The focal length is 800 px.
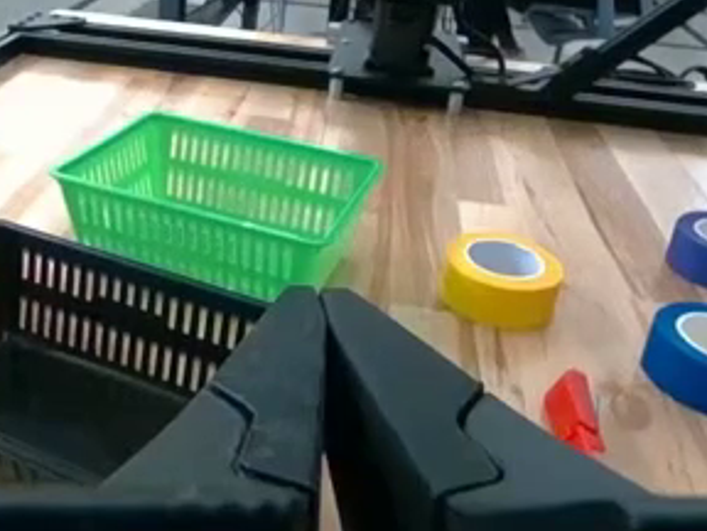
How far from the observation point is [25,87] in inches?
26.63

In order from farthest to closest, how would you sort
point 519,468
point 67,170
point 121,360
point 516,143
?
point 516,143 → point 67,170 → point 121,360 → point 519,468

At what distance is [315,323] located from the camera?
0.094 m

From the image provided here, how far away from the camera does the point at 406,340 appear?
0.296 feet

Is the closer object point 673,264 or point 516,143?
point 673,264

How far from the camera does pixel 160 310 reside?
1.107 feet

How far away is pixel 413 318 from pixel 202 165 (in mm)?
171

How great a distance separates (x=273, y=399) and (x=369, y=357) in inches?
0.58

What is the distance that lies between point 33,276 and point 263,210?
173 millimetres

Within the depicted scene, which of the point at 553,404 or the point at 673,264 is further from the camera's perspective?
the point at 673,264

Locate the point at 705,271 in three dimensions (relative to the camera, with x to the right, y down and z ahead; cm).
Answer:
(20.7, 0.2, 50.7)

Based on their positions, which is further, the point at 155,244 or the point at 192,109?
the point at 192,109

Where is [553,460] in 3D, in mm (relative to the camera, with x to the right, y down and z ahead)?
(15, 15, 66)

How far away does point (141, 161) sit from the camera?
48.3cm

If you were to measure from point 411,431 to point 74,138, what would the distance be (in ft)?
1.880

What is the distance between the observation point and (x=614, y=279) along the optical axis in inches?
19.66

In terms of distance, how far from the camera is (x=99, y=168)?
0.437 metres

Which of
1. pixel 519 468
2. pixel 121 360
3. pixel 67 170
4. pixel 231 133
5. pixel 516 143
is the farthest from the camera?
pixel 516 143

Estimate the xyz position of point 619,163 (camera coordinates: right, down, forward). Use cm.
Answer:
(21.5, -8.5, 68.0)

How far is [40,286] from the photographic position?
0.351 m

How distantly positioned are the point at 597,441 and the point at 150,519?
0.346 m

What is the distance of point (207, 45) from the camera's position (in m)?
0.820

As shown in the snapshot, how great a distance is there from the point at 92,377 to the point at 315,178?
0.624 feet
